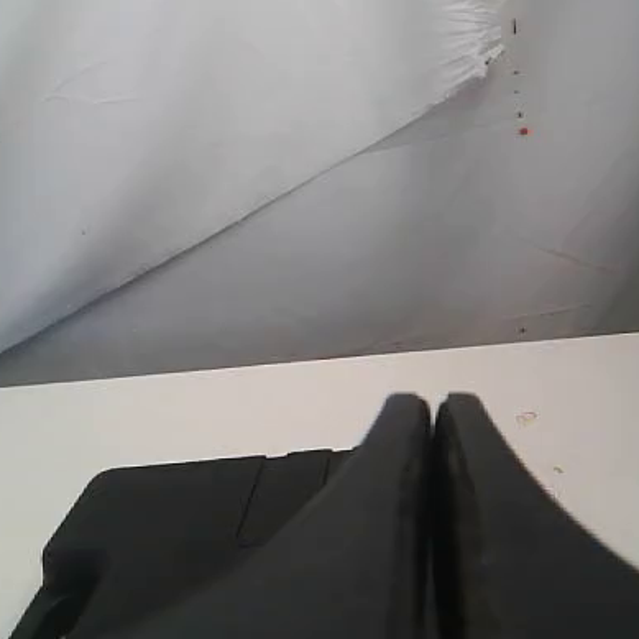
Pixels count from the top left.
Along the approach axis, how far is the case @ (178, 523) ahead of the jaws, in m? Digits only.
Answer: 0.253
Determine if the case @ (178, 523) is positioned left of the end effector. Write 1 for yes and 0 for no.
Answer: 1
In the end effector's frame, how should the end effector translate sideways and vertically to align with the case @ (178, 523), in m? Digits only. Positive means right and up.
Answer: -0.125, -0.200
